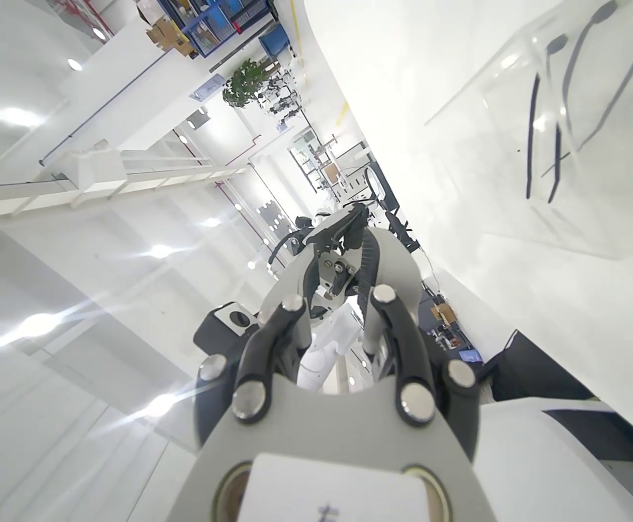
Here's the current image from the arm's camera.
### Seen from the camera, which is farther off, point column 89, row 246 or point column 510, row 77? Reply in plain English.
The farther one is point column 89, row 246.

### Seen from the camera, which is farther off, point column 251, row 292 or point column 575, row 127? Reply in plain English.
The farther one is point column 251, row 292.

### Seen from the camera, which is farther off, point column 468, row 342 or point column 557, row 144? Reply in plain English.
The farther one is point column 468, row 342.

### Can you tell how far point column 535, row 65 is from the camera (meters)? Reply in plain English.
Close to 0.109 m.

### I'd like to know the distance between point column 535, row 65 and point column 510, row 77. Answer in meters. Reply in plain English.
About 0.016 m.

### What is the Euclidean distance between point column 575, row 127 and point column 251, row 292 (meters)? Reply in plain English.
My estimate is 6.289 m.

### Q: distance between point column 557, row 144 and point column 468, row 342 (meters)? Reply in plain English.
Approximately 5.096 m.

